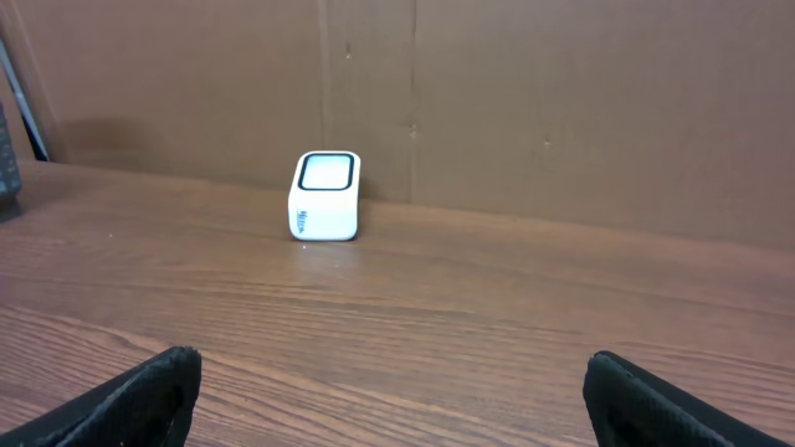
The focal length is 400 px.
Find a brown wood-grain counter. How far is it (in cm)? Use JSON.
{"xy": [498, 335], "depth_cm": 37.1}
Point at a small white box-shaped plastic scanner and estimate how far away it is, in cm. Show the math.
Location: (326, 198)
Opposite edges: (289, 195), (359, 197)
Apparent size = √((359 − 289)² + (197 − 195)²) = 70 px
Actual size ≈ 9.2 cm
Distance = focal length × actual size ÷ apparent size = 400 × 9.2 ÷ 70 = 52.6 cm
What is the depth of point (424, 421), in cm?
28.9
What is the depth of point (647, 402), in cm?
7.2
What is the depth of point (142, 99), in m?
0.744
